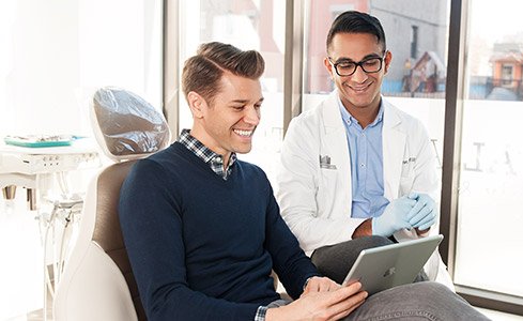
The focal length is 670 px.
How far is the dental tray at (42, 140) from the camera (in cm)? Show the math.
Opposite edges: (4, 139), (79, 138)
Physical size ≈ 30.0 cm
Apparent size = sqrt((79 - 4)^2 + (139 - 138)^2) = 75 px
Depth = focal length * physical size / apparent size = 670 * 30.0 / 75 = 268.0 cm
